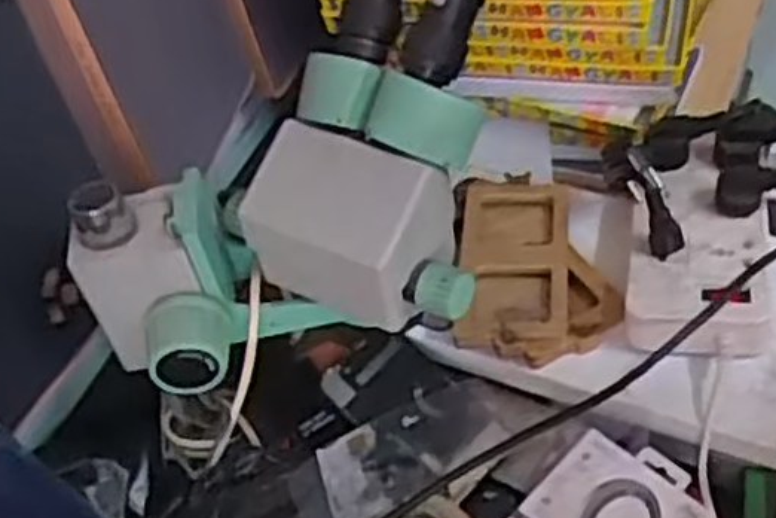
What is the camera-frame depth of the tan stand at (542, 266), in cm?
79.7
